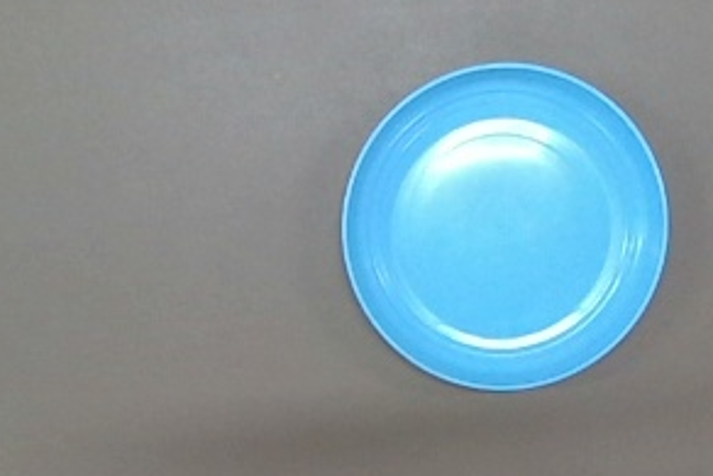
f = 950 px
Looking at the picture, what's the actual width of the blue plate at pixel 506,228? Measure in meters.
Approx. 0.20 m.
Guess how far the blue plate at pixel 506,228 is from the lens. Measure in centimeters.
Approx. 59 cm.
